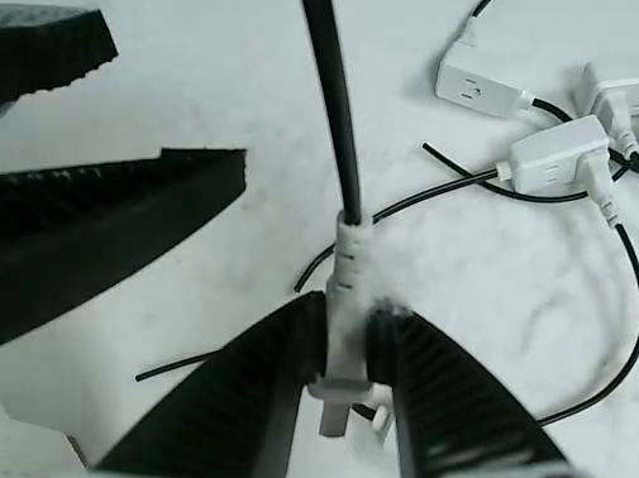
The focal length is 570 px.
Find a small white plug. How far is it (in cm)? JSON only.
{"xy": [470, 82], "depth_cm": 31.5}
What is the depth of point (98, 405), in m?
0.28
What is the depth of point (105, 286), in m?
0.10
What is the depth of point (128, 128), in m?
0.36
